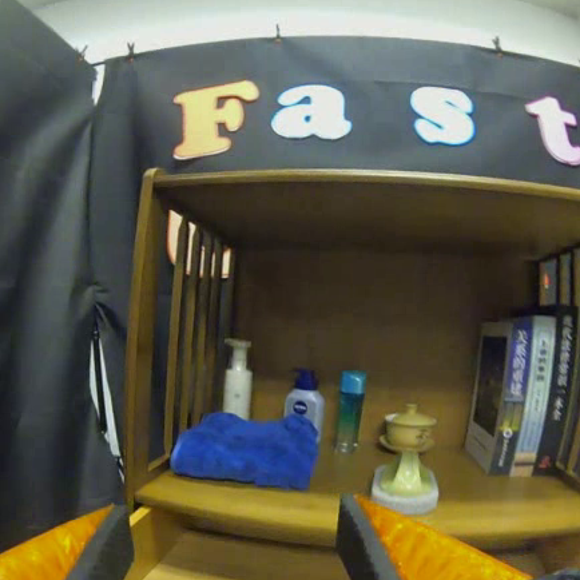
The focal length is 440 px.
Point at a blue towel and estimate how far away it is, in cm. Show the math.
Position in the image: (257, 452)
Edge pixels: (177, 440), (317, 454)
Size in pixels = √((317 - 177)² + (454 - 440)²) = 141 px
True size ≈ 16.6 cm
Depth = focal length · true size / size in pixels = 440 · 16.6 / 141 = 51.8 cm
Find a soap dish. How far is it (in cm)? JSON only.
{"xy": [412, 505], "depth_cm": 40.6}
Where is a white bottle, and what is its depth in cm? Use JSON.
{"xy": [239, 381], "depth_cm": 70.7}
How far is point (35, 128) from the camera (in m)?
1.102
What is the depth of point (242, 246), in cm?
77.2
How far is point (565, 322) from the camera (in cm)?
48.9
